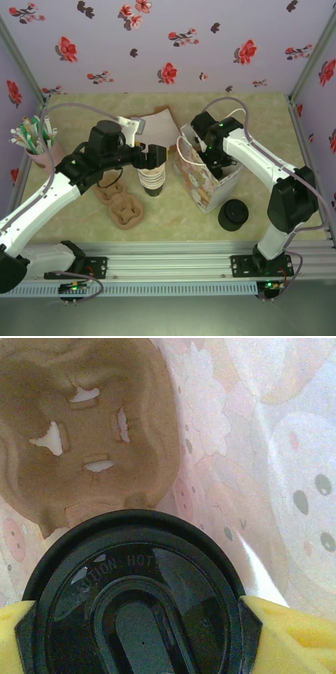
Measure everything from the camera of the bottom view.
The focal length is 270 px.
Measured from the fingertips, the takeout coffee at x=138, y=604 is 9 millimetres away.
